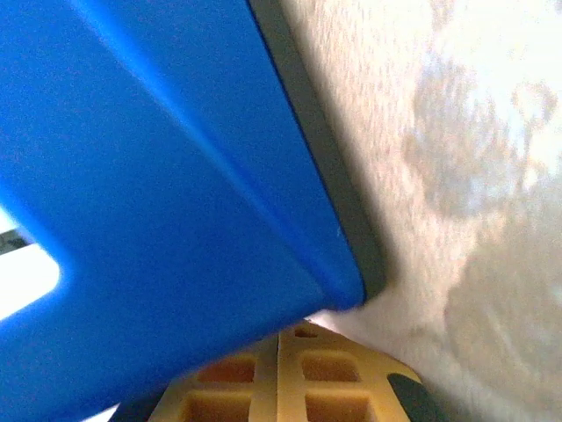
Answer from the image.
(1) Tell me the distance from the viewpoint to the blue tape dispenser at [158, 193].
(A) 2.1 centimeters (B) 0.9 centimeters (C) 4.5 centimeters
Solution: (C)
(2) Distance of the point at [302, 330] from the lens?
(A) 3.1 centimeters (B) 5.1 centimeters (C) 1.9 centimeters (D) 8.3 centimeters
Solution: (D)
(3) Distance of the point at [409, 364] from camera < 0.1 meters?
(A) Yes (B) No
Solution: (A)
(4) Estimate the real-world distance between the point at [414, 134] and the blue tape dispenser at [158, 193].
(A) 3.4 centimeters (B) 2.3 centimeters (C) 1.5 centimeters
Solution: (A)
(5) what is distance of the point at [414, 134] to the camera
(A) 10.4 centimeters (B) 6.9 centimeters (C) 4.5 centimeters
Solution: (C)
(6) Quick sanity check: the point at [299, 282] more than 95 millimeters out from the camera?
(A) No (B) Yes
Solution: (A)
